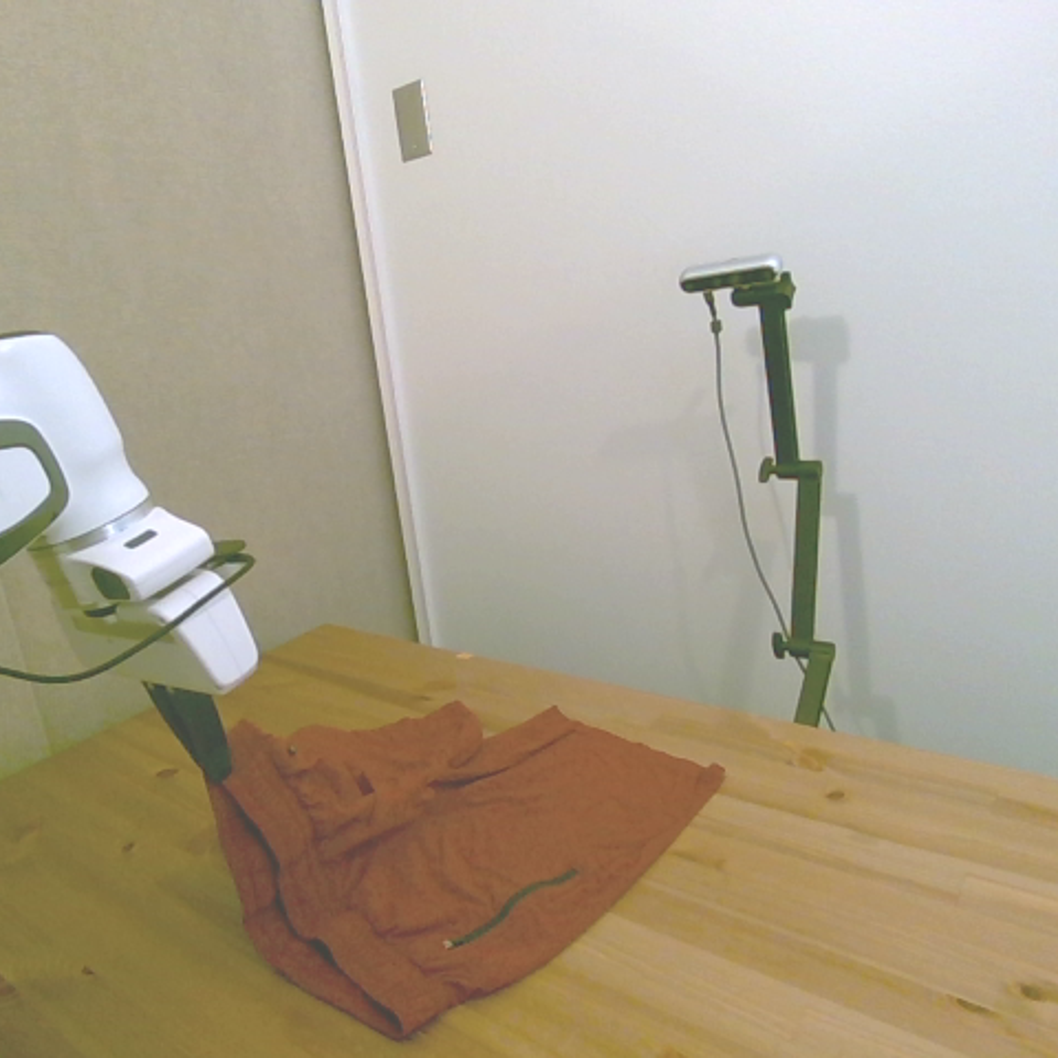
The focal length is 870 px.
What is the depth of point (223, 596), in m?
0.57
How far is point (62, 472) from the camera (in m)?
0.54
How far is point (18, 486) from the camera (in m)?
0.51
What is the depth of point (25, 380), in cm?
53.3
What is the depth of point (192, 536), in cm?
57.1
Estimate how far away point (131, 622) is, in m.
0.61
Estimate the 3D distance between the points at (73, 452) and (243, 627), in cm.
15.4
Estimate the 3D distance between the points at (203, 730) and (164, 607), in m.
0.14
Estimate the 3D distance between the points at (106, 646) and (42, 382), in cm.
20.8
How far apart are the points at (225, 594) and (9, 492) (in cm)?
14.2
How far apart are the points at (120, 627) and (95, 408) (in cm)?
15.8
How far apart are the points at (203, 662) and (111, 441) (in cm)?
15.8
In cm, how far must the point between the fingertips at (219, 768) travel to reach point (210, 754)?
2.4
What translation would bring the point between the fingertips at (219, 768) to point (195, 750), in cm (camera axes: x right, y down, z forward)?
-1.4, -1.8, -1.7
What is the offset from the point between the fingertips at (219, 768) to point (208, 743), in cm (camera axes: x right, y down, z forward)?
-0.2, -2.4, -2.2
